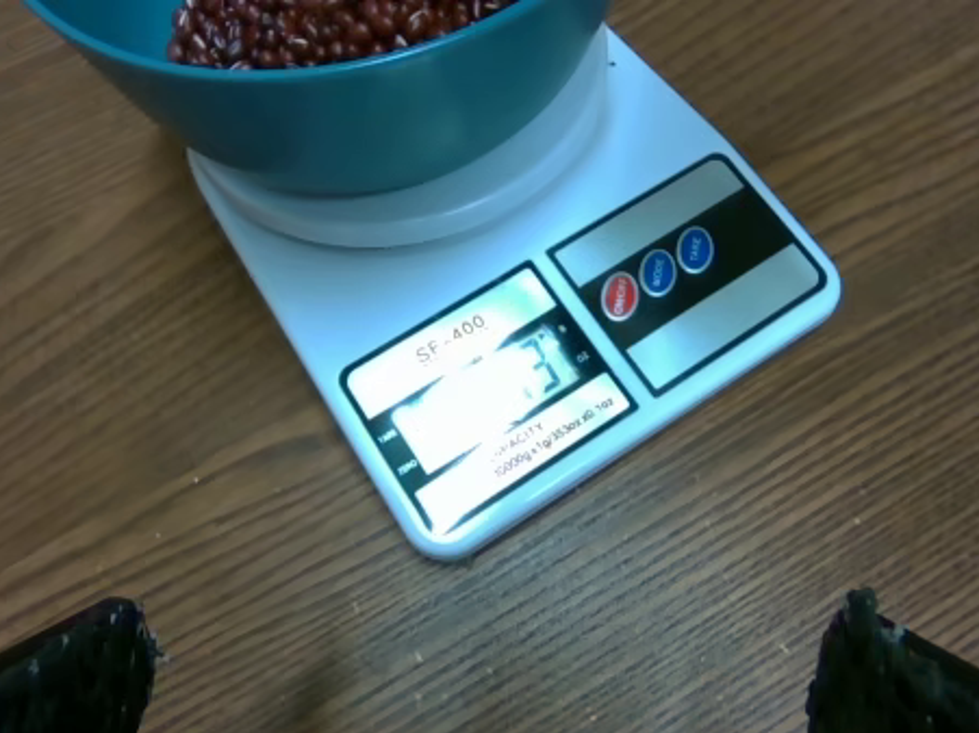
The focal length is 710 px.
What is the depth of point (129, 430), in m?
0.224
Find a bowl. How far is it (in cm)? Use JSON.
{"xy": [365, 126], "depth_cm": 15.9}
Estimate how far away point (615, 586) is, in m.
0.197
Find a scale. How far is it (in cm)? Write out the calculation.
Location: (528, 302)
Edge pixels: (306, 368), (706, 123)
Apparent size = √((706 - 306)² + (368 - 123)²) = 469 px
Actual size ≈ 15.0 cm
Depth = focal length · actual size / apparent size = 710 · 15.0 / 469 = 22.7 cm
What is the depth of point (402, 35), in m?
0.208
